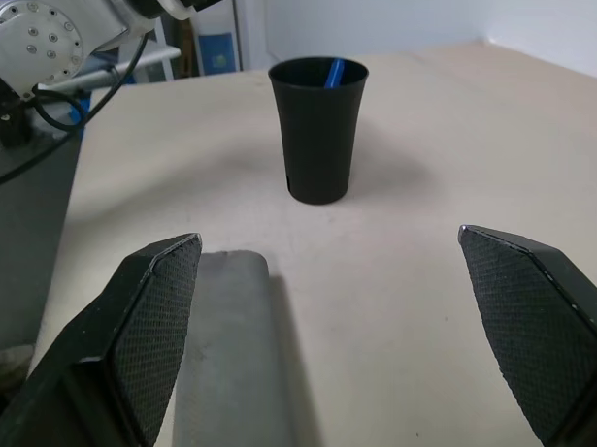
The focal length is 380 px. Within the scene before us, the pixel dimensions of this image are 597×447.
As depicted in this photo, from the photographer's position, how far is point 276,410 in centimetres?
19.0

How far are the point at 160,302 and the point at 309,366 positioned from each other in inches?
6.84

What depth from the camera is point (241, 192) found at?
0.375 m

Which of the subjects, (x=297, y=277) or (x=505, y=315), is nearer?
(x=505, y=315)

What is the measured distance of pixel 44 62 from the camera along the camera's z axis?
10.86 inches

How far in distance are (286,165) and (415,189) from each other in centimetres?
12.6

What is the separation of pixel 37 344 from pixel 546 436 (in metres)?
0.283

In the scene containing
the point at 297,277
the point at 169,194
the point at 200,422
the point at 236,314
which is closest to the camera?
the point at 200,422

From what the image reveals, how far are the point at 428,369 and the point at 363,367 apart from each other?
0.123ft

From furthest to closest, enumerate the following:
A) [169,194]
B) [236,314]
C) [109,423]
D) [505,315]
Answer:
[169,194]
[236,314]
[505,315]
[109,423]

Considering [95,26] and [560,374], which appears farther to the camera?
[95,26]

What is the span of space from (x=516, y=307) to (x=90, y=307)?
0.261 feet

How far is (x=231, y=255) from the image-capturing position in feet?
0.879

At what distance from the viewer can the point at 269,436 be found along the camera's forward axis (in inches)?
7.00

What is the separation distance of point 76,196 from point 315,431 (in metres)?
0.331

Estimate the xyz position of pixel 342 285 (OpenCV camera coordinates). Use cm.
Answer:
(3.2, 4.5, 27.8)

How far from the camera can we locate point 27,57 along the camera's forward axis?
0.270 meters

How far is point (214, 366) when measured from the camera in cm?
20.2

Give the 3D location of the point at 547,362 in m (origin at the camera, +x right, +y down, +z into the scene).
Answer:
(0.044, 0.025, 0.068)

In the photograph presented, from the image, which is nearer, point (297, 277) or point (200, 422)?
point (200, 422)

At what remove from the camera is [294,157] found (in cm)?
32.9

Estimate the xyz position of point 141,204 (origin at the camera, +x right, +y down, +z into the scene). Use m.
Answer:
(-0.152, -0.019, 0.367)

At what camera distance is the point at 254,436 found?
17.7 centimetres
